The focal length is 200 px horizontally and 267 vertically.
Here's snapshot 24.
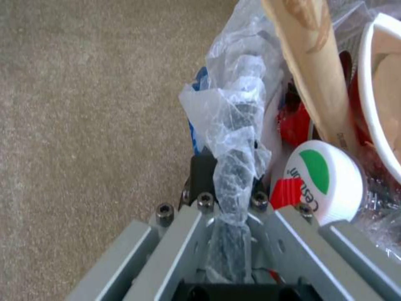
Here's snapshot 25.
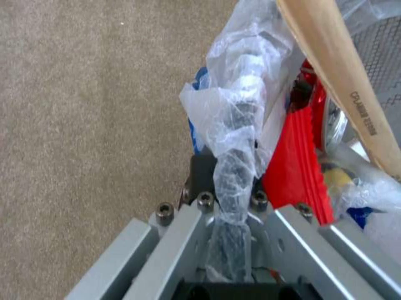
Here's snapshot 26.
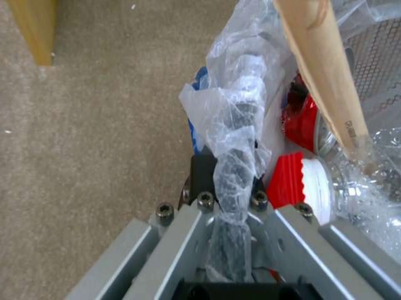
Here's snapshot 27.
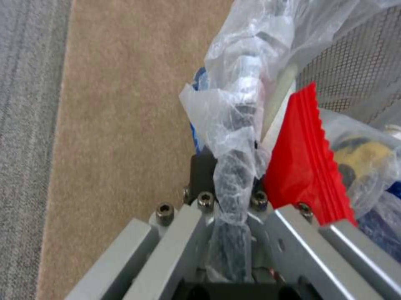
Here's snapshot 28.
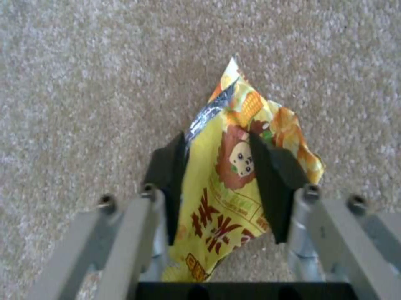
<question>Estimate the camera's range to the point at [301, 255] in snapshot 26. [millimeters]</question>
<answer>Its depth is about 74 millimeters.</answer>
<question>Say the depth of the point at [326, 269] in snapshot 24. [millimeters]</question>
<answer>The point at [326, 269] in snapshot 24 sits about 65 millimeters away.</answer>
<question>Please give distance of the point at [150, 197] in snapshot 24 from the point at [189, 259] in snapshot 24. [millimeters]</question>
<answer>About 306 millimeters, straight-line.</answer>
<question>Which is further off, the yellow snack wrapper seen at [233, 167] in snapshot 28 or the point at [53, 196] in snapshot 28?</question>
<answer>The point at [53, 196] in snapshot 28, by depth.</answer>
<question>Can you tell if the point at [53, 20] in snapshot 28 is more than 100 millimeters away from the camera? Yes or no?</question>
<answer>yes</answer>
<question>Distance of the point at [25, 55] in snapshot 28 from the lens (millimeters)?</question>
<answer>Maybe 178 millimeters.</answer>
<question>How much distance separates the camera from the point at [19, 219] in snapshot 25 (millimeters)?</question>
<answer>The camera is 324 millimeters from the point at [19, 219] in snapshot 25.</answer>
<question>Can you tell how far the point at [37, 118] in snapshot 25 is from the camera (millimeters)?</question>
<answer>Around 372 millimeters.</answer>
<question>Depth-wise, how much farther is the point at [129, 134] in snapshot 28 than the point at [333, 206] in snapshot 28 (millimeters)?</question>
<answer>88 millimeters more distance.</answer>
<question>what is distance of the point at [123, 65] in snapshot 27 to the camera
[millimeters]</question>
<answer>About 512 millimeters.</answer>
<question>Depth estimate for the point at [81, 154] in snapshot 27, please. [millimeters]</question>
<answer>Its depth is about 427 millimeters.</answer>
